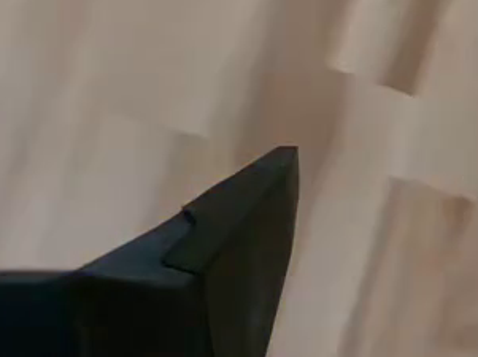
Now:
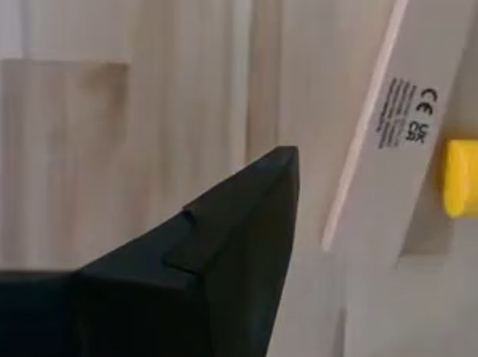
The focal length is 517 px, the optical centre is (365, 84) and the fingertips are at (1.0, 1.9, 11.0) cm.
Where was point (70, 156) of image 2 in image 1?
[415, 261]
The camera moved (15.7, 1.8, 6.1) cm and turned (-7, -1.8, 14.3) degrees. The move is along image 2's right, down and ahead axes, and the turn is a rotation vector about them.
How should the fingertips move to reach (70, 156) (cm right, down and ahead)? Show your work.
Match in image 1: (415, 261)
Lens distortion: small
Corrected for the turn = (415, 261) rotated by (7, 1.8, -14.3) degrees = (463, 175)
Shift in x = 463 - 70 = 393 px
Pixels from centre = 463 - 365 = 98 px
Depth = (focal length · move right - pixels from centre · move ahead) / shift = (517 · 15.7 - 98 · 6.1) / 393 = (8116.9 - 597.8) / 393 = 7519.1 / 393 = 19.1 cm
Right of the camera = (x - centre x) · depth / focal length = (70 - 365) · 19.1 / 517 = -10.9 cm
Down from the camera = (y - centre y) · depth / focal length = (156 - 84) · 19.1 / 517 = 2.7 cm
From the fingertips = (right, down, depth) - fingertips = (-10.9, 2.7, 19.1) - (1.0, 1.9, 11.0) = (-11.9, 0.8, 8.1) cm
Between the fingers? no
